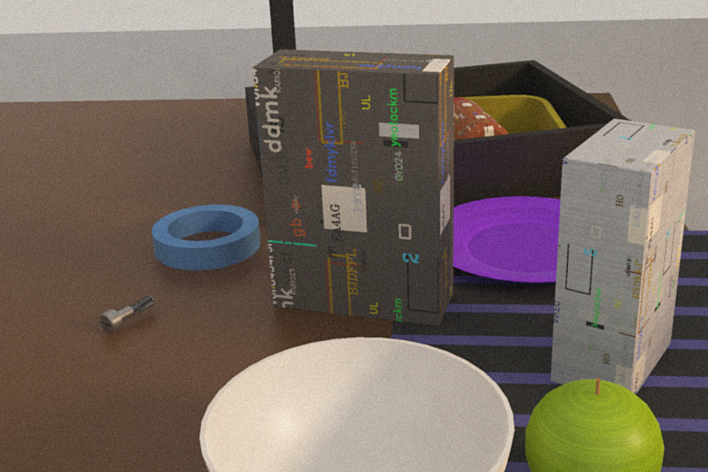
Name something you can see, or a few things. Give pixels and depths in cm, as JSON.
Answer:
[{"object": "box", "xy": [358, 181], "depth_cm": 76.2}, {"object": "bolt", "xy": [116, 318], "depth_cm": 80.2}]

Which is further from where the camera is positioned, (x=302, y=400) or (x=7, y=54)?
(x=7, y=54)

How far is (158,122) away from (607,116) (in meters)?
0.638

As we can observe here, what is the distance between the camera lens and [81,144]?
1279 mm

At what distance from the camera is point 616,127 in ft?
2.267

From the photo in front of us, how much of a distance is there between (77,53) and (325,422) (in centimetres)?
451.1

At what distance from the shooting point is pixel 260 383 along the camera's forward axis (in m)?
0.617

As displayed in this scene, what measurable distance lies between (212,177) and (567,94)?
45.0cm

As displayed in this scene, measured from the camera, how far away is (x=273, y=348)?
77.5 centimetres

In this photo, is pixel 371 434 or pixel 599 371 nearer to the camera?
pixel 371 434

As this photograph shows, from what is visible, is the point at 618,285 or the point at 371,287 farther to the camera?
the point at 371,287

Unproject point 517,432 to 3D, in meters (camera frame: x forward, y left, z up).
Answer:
(0.659, -0.115, -0.138)

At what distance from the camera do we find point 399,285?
31.12 inches

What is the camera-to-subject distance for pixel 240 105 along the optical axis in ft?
4.639

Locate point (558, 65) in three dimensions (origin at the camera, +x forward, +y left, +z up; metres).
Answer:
(4.201, -0.915, 0.763)

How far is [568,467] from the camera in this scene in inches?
21.55

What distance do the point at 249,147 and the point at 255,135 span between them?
91 millimetres

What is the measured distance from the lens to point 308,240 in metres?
0.799
